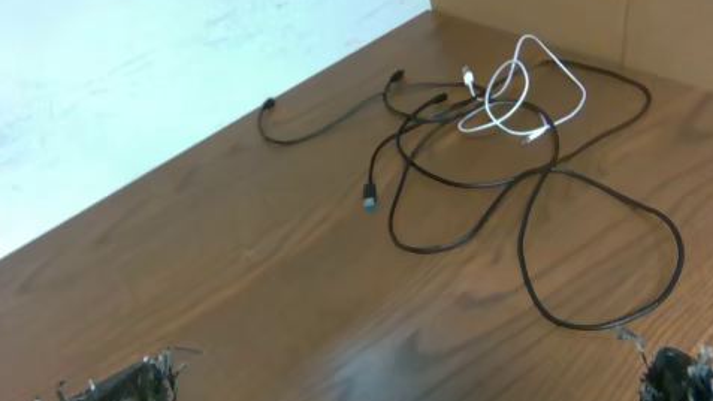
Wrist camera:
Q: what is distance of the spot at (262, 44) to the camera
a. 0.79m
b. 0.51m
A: a.
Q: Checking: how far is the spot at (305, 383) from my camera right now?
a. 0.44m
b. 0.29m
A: a.
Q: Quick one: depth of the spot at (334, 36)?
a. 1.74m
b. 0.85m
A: b.
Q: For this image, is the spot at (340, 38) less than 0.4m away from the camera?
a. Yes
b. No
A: b.
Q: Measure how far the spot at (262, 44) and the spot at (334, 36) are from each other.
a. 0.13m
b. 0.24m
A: a.
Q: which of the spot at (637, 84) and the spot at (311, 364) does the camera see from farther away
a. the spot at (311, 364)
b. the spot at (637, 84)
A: b.
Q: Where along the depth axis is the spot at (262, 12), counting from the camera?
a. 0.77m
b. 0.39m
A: a.
